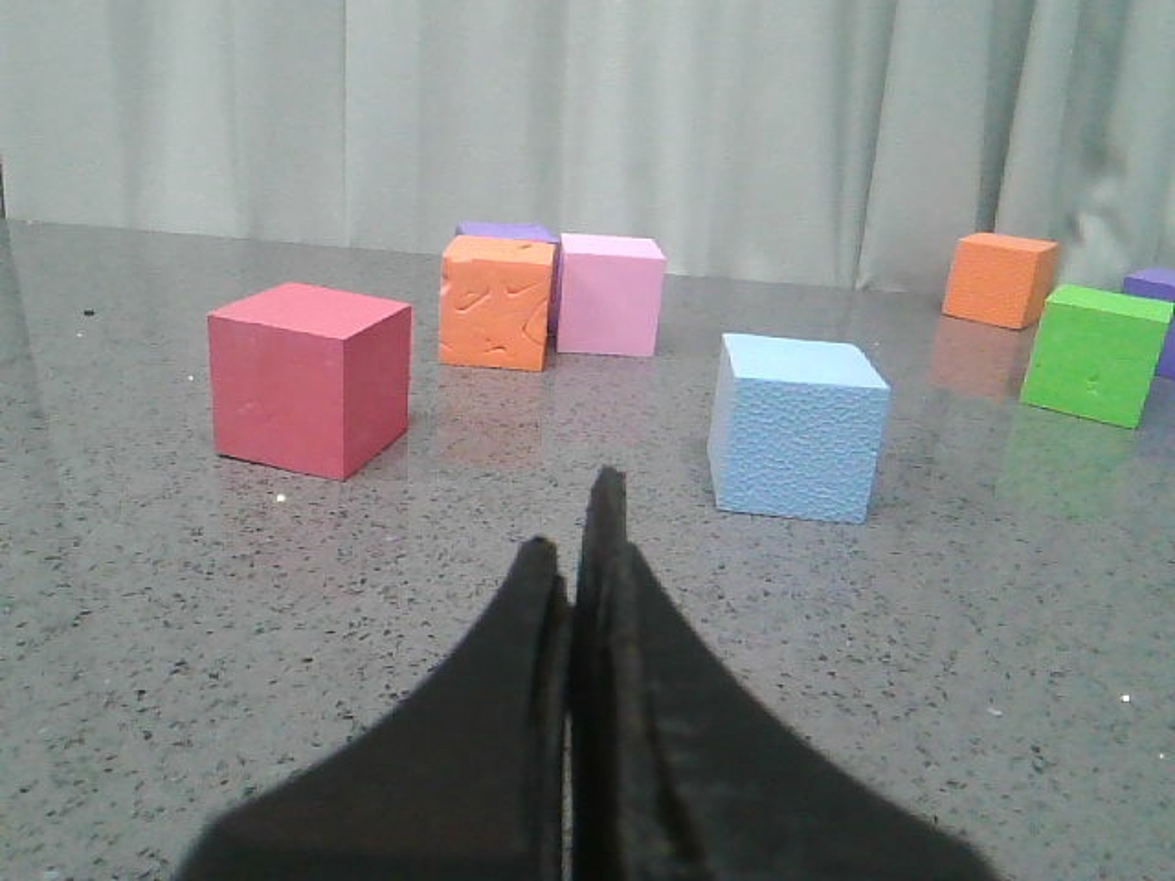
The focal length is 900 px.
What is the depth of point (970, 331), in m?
0.671
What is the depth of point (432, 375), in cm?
49.1
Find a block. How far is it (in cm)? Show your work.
Position in the image: (307, 362)
Edges: (212, 376), (409, 385)
Size in the image = sqrt((409 - 212)^2 + (385 - 376)^2) = 197 px
Actual size: about 8.1 cm
Depth = focal length * actual size / size in the image = 900 * 8.1 / 197 = 37.0 cm
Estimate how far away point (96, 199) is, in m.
0.773
